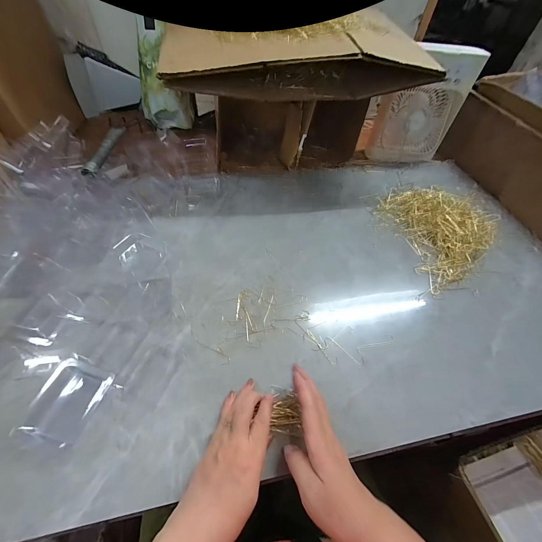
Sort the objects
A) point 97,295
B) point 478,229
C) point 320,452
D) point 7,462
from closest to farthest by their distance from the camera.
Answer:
1. point 320,452
2. point 7,462
3. point 97,295
4. point 478,229

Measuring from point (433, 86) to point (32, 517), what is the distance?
39.84 inches

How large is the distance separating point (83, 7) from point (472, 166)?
1121 mm

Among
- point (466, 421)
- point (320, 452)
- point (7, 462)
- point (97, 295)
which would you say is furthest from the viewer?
point (97, 295)

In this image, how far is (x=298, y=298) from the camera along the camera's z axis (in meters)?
0.44

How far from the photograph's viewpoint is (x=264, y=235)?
1.729 feet

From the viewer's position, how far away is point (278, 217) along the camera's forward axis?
0.56m

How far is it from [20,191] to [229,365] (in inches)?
19.72

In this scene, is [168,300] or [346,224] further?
[346,224]

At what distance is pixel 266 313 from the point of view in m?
0.42

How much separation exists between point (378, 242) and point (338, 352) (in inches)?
10.45

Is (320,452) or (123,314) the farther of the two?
(123,314)

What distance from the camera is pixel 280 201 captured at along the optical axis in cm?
59.7

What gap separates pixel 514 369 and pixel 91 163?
2.672 ft

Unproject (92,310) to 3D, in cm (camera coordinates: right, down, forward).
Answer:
(-27.1, 6.0, 40.0)

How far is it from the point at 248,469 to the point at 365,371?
198 mm

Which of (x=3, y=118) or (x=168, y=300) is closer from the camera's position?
(x=168, y=300)

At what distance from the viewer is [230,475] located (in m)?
0.26

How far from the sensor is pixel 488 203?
2.181ft

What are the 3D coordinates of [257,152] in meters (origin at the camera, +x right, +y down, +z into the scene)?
(-0.038, -0.323, 0.722)

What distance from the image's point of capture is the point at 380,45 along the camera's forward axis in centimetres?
52.4

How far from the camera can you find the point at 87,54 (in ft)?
2.40

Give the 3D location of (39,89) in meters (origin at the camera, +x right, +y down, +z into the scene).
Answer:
(-0.560, -0.439, 0.641)
